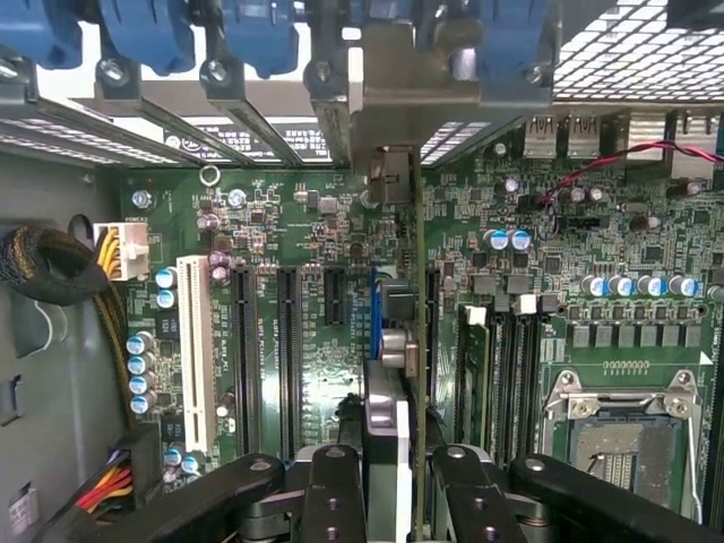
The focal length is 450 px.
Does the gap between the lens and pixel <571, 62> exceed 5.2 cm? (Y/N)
Y.
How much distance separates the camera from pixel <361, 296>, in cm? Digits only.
20.1
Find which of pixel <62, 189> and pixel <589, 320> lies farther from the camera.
pixel <589, 320>
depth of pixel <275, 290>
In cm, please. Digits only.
20.0
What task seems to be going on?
A gripper seems to be inserting or removing an expansion card in a computer.
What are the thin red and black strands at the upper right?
They are a twisted pair of electrical wires.
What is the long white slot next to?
The long white slot is next to a long black slot on the green board.
